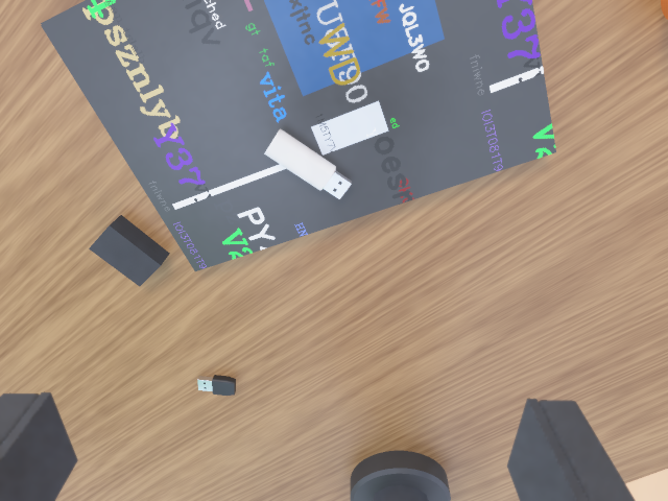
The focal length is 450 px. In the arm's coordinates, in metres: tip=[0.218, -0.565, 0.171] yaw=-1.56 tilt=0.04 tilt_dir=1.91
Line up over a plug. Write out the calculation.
Plug: pixel (307, 164)
Where the gripper would land: (329, 182)
Error right in the picture: about -0.012 m
Error up in the picture: about 0.011 m
Picture right, in the arm's axes = (cos(yaw), sin(yaw)) = (cos(-1.56), sin(-1.56)) = (0.011, -1.000)
Picture up, in the arm's axes = (-sin(yaw), cos(yaw)) = (1.000, 0.011)
Move = error right * picture right + error up * picture up = -0.012 * (0.011, -1.000) + 0.011 * (1.000, 0.011) = (0.011, 0.012) m
Goal = tip + move = (0.218, -0.565) + (0.011, 0.012) = (0.229, -0.553) m
Length of the move = sqrt(0.011^2 + 0.012^2) = 0.016 m
Lined up before moving (within 0.02 m)? 0.016 < 0.02, so yes
